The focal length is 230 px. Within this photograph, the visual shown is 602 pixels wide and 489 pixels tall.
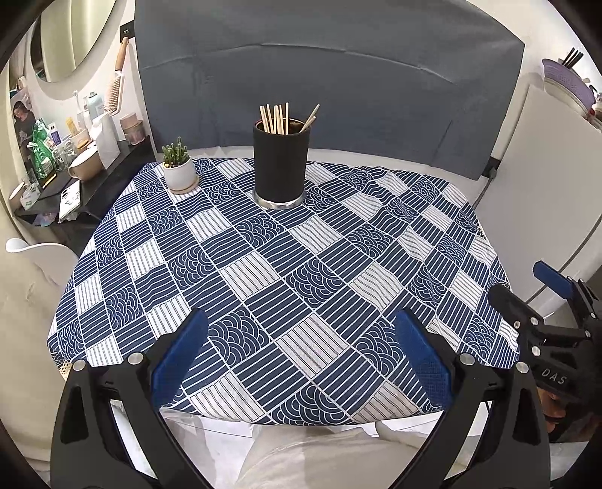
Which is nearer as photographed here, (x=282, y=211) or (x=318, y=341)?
(x=318, y=341)

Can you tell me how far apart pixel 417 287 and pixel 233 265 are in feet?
1.060

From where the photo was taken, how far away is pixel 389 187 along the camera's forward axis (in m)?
0.558

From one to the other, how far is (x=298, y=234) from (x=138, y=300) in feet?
1.024

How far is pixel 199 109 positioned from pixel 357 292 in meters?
0.625

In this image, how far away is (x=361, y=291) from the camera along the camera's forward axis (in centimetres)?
35.9

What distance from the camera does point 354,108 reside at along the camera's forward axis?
1.768ft

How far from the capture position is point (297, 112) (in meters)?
0.558

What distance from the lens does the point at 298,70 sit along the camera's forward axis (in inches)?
18.22

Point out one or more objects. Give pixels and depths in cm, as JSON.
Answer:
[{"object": "blue-and-white patterned tablecloth", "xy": [263, 271], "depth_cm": 37.0}, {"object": "small potted cactus", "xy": [176, 165], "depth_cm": 44.8}, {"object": "black cylindrical holder", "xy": [281, 161], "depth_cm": 39.8}]

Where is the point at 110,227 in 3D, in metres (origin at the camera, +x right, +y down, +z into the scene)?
(-0.442, -0.042, 0.405)

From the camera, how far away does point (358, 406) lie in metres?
0.240

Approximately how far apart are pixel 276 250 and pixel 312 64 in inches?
18.49

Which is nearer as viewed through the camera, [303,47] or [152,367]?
[152,367]

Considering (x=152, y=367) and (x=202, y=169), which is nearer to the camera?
(x=152, y=367)

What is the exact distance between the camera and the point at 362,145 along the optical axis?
62.8 cm

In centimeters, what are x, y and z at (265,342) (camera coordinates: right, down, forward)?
(-4.8, 13.4, 29.5)

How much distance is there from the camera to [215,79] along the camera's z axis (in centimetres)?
47.0
